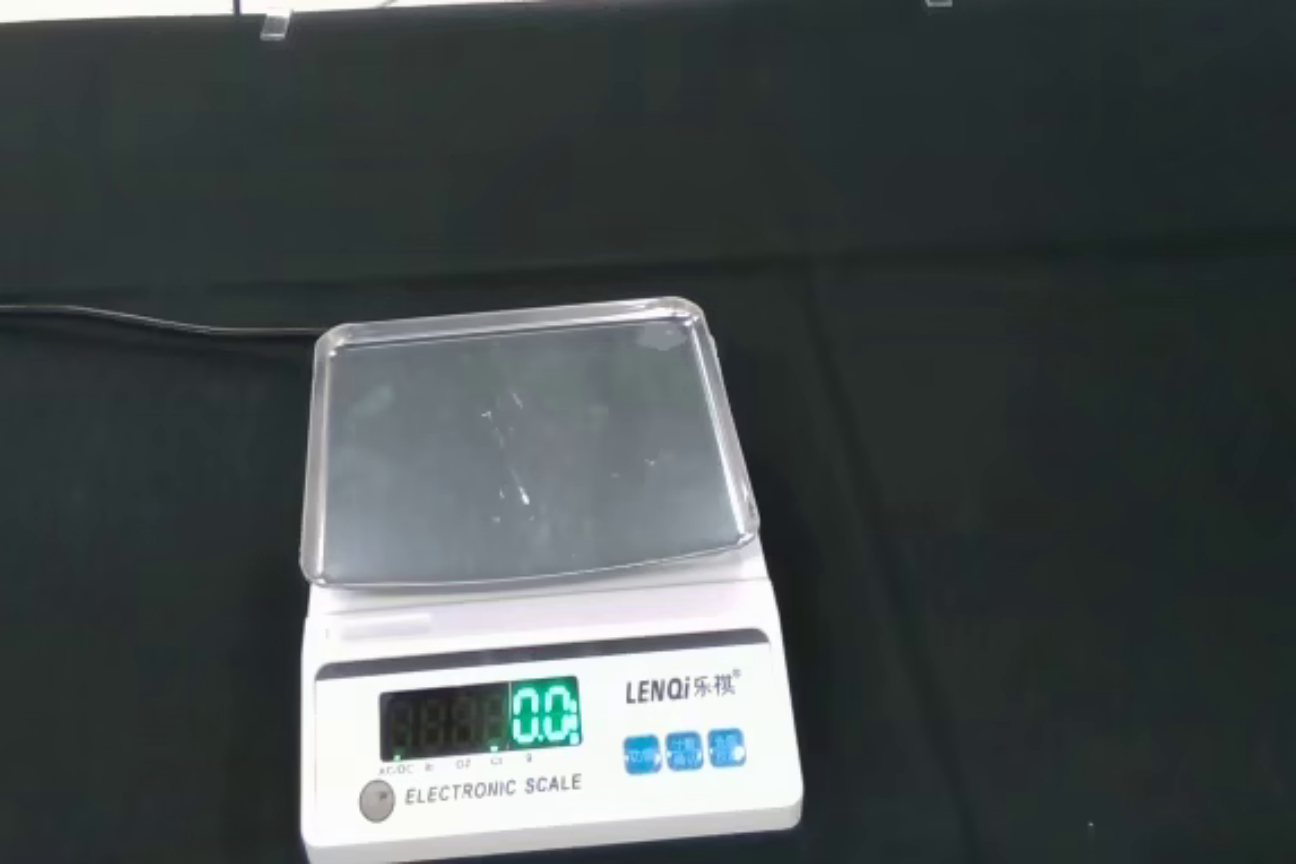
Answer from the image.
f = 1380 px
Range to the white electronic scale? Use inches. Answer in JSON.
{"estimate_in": 21.7}
